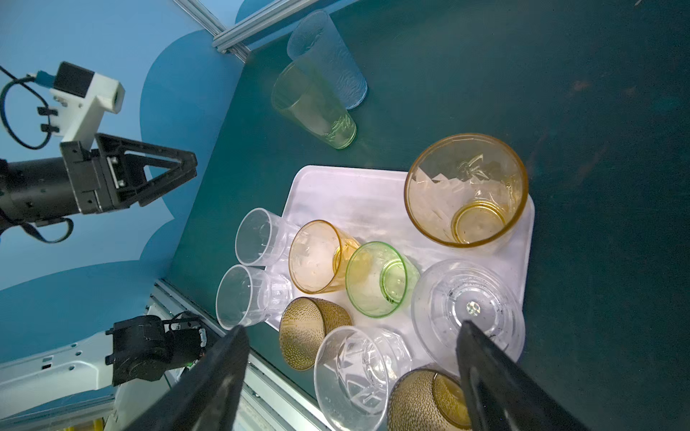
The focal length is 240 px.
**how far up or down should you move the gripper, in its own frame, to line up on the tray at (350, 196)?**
9.2 cm down

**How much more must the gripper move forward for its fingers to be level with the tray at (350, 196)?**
about 30.2 cm

